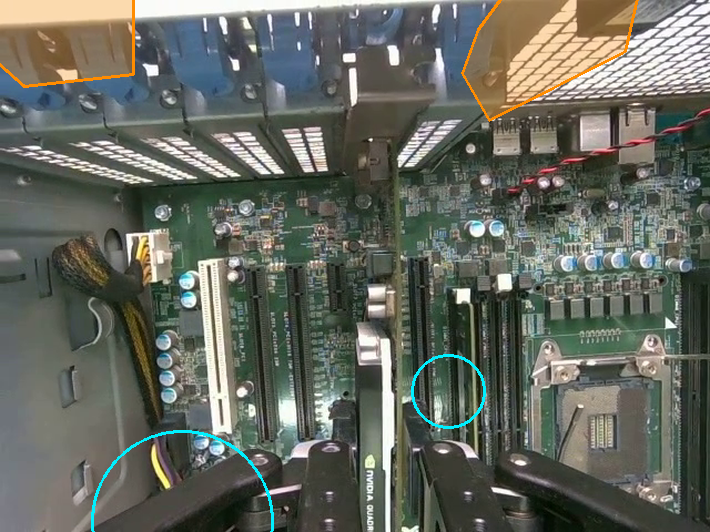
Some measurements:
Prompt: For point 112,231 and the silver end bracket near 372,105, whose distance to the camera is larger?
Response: point 112,231

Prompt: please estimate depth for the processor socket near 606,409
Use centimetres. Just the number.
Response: 23.0

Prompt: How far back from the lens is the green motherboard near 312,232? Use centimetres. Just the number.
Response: 22.1

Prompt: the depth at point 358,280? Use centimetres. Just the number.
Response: 22.3

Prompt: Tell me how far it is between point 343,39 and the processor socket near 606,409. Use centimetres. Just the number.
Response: 22.6

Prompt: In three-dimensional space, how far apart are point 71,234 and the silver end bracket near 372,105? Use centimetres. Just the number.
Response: 13.3

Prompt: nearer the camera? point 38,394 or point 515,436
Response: point 38,394

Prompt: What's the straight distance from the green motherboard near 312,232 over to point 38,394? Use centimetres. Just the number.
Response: 13.0

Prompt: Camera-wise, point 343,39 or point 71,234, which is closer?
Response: point 343,39

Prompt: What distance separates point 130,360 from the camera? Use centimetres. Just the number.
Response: 21.1

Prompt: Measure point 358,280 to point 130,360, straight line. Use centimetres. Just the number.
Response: 11.8

